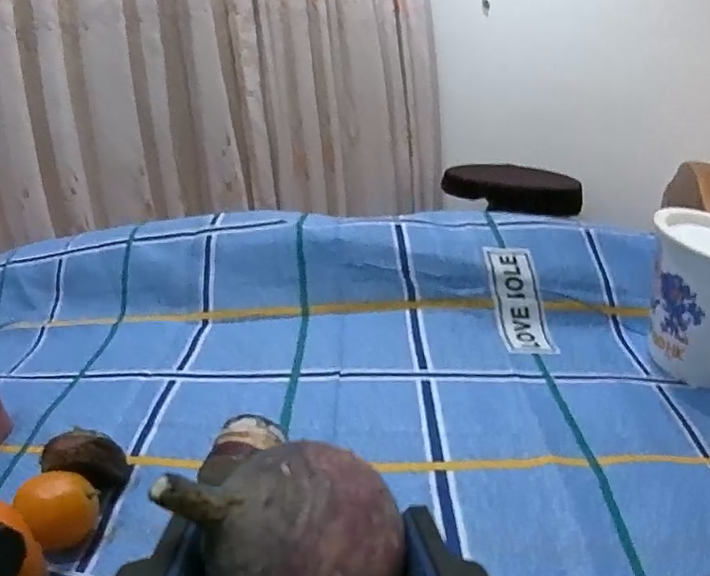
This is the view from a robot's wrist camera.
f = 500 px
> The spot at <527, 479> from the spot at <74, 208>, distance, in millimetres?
1242 millimetres
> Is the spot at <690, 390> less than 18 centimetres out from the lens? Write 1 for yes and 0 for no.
0
